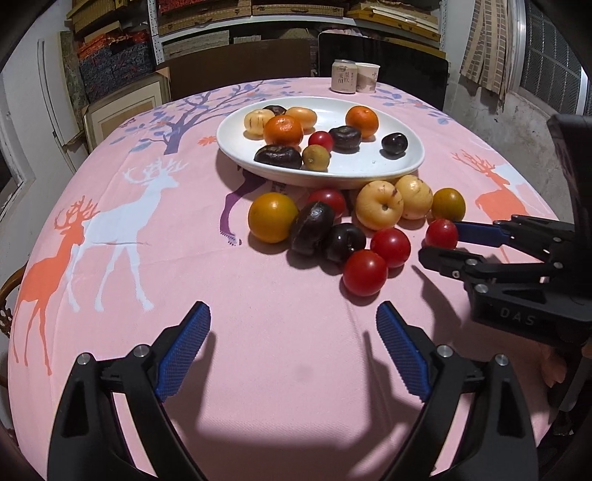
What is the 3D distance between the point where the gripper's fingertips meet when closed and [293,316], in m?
0.014

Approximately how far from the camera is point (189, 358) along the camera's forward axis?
0.274 ft

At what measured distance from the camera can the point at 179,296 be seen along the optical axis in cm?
14.5

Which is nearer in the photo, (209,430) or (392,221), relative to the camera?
(209,430)

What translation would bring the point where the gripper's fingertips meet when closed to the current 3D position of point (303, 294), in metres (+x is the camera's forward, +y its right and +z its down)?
(0.019, 0.008, -0.001)

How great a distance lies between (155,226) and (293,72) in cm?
131.0

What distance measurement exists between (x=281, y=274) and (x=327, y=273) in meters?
0.033

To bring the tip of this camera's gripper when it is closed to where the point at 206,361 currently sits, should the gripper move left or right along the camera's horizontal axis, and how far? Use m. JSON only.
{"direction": "left", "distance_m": 0.052}

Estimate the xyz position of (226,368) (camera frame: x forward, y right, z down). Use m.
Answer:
(0.116, -0.039, 0.074)

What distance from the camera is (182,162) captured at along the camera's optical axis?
0.864ft

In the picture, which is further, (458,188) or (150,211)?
(458,188)

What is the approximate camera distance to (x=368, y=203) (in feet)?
0.546

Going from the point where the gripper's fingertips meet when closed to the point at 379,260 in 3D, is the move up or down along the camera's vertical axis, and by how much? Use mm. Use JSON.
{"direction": "up", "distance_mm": 24}

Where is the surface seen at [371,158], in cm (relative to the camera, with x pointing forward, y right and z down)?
(24.5, 9.3, -10.1)

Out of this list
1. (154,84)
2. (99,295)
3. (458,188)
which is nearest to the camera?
(99,295)

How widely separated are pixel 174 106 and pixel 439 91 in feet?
5.624

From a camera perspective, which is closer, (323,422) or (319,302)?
(323,422)

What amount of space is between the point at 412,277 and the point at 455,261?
0.040 meters

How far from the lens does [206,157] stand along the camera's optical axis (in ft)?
0.873

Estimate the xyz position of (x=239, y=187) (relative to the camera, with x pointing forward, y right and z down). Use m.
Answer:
(0.222, -0.053, -0.057)

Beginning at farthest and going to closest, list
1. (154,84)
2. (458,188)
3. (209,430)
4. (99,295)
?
(154,84), (458,188), (99,295), (209,430)

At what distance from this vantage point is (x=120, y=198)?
21.6 cm

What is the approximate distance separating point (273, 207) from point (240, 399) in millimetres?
125

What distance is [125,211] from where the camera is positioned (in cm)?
20.2

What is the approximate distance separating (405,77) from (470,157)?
1.288m

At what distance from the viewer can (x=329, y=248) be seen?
0.491 feet

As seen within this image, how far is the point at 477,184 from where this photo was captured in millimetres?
235
